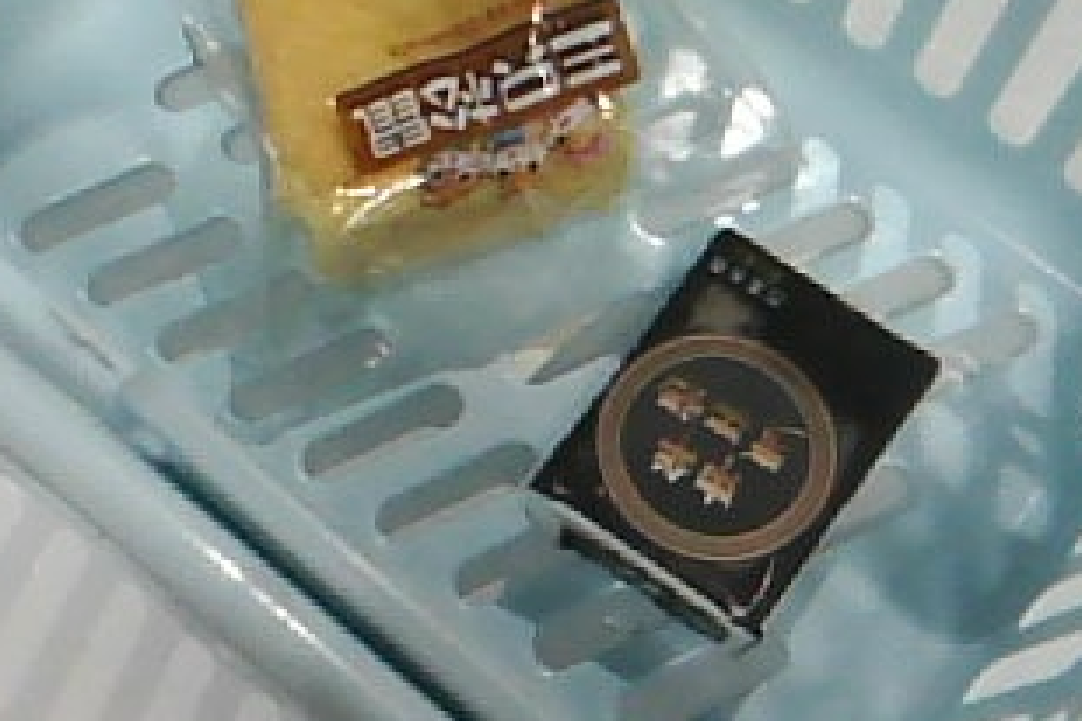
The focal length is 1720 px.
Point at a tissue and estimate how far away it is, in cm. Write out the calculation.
Pixel: (737, 428)
Edges: (631, 578), (826, 292)
Size in pixels = sqrt((826 - 631)^2 + (578 - 292)^2) = 346 px
Real size: about 7.4 cm
Depth = focal length * real size / size in pixels = 1720 * 7.4 / 346 = 36.8 cm
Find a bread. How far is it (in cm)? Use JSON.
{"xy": [439, 117], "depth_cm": 35.7}
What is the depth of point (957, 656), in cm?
36.2
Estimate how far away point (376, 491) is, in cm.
38.1
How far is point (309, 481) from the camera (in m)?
0.382
